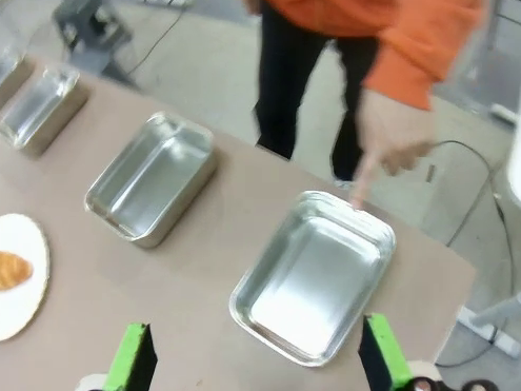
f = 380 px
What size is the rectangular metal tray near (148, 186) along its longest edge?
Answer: Estimated 19.2 cm.
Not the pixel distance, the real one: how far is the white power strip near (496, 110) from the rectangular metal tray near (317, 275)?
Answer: They're about 158.6 cm apart.
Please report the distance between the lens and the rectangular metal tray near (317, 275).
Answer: Roughly 46.1 cm from the viewpoint.
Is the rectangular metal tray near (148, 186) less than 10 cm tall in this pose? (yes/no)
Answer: Yes.
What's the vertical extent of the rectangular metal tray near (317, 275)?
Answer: Its top is 4.8 cm up.
